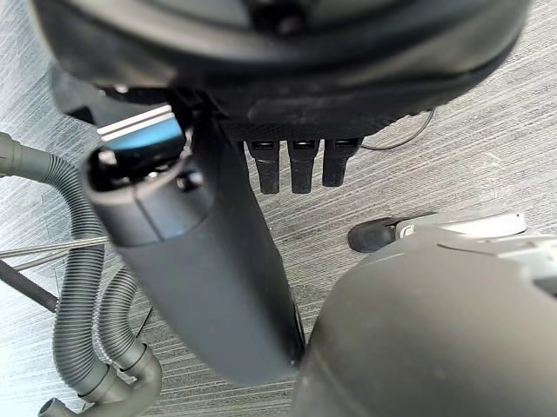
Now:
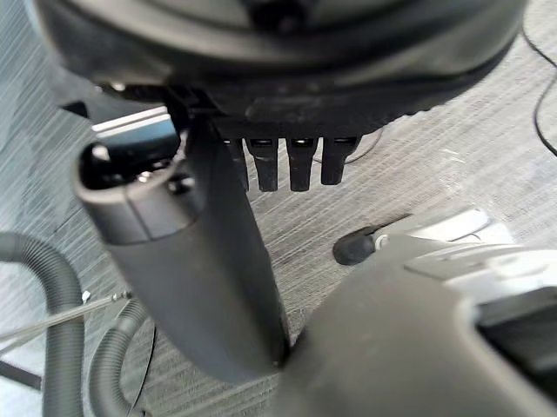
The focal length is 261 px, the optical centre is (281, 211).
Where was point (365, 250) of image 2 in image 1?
[383, 240]
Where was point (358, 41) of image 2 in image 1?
on the gripper
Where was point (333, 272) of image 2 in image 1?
[344, 256]
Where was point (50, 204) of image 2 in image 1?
[80, 140]
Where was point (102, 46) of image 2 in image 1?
on the gripper
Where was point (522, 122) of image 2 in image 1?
out of view
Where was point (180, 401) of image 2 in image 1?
[175, 347]
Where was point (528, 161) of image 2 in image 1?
out of view
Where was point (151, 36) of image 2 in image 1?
on the gripper
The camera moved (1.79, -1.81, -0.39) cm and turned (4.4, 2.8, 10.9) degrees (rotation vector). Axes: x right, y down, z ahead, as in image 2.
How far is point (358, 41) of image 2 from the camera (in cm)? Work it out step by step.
Same point in image 1: it moves with the camera, so can't triangulate
Depth ≈ 4.3 cm
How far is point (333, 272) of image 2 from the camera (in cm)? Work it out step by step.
Same point in image 1: (344, 256)
Lens distortion: small
Corrected for the turn = (344, 256) rotated by (-4.4, -2.8, -10.9) degrees = (341, 265)
Disparity in x = 341 - 333 = 8 px, too small to triangulate
Depth ≈ 61.9 cm
